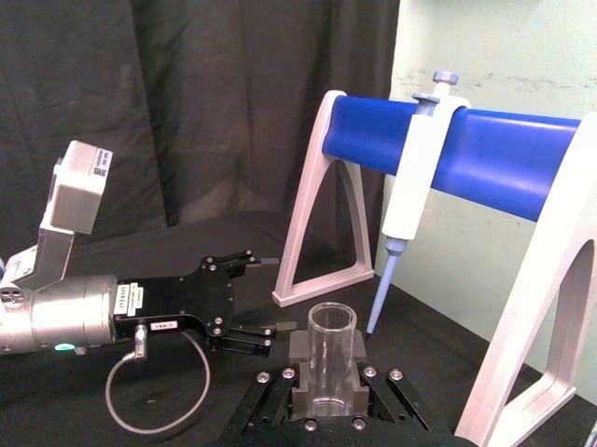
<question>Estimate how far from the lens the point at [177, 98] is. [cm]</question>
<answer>66.0</answer>
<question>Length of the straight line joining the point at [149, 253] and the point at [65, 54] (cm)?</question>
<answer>33.4</answer>
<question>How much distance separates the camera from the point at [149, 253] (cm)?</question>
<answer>64.2</answer>
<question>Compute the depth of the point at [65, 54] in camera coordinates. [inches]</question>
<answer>21.5</answer>
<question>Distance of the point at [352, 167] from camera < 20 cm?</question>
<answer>no</answer>
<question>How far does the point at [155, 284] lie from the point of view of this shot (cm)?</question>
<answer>32.1</answer>
